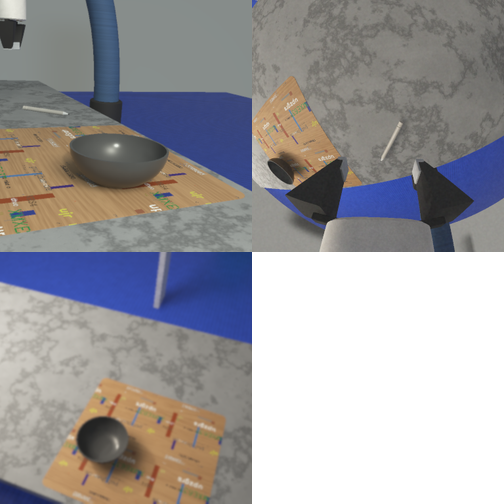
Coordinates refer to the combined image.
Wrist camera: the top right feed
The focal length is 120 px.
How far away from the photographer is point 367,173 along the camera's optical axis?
0.338 m

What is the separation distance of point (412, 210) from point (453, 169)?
3.872 ft

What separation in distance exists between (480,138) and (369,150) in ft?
1.023

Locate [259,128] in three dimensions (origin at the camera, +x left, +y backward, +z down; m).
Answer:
(0.445, -0.300, 0.009)

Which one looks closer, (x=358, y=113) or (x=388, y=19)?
(x=388, y=19)

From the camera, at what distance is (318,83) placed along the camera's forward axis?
0.221 metres

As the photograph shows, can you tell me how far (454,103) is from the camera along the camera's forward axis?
0.219m

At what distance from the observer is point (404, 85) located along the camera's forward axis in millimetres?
213

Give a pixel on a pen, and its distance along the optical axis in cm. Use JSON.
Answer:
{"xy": [392, 140], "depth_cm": 26.2}

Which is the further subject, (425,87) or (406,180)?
(406,180)

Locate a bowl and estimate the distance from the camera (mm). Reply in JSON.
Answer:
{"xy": [280, 171], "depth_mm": 379}

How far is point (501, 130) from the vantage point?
9.20 inches

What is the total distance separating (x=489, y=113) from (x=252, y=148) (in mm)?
968

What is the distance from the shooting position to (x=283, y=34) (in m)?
0.161

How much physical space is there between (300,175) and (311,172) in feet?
0.265

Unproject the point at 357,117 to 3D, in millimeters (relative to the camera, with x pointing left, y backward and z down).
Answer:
(43, -252, -19)

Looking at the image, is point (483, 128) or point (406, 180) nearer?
point (483, 128)

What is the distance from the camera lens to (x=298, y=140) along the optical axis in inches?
11.79

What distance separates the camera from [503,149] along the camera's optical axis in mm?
1007
